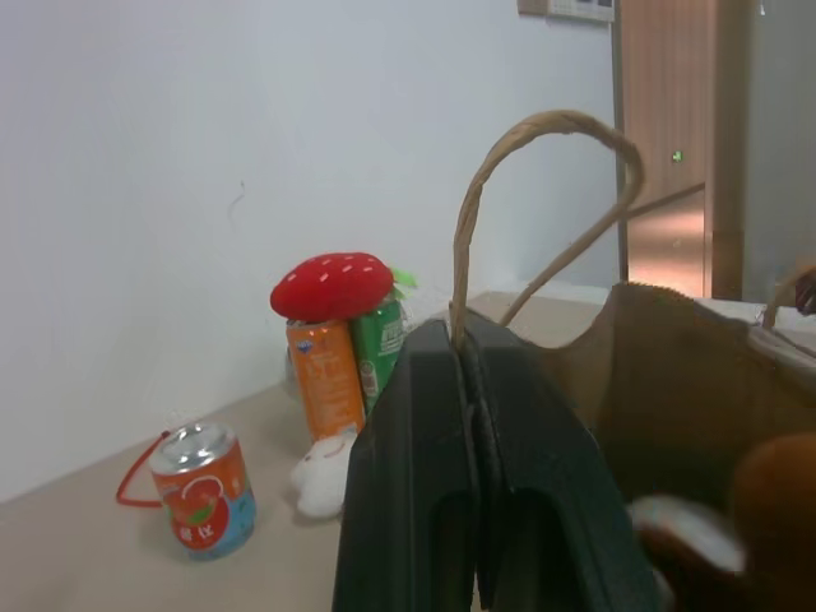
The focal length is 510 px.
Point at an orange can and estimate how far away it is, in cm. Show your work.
Location: (328, 376)
Opposite edges: (297, 382), (357, 370)
Size in the image = √((357 - 297)² + (382 - 370)²) = 61 px
True size ≈ 5.8 cm
Distance = focal length · true size / size in the image = 510 · 5.8 / 61 = 48.5 cm
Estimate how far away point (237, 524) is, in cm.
39.3
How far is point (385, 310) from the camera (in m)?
0.499
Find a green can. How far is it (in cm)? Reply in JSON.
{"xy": [376, 351], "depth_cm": 49.5}
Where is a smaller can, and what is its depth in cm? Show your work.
Location: (203, 491)
Opposite edges: (186, 425), (221, 554)
Size in the image = √((221 - 186)² + (554 - 425)²) = 134 px
True size ≈ 10.6 cm
Distance = focal length · true size / size in the image = 510 · 10.6 / 134 = 40.3 cm
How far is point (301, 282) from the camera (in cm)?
45.4
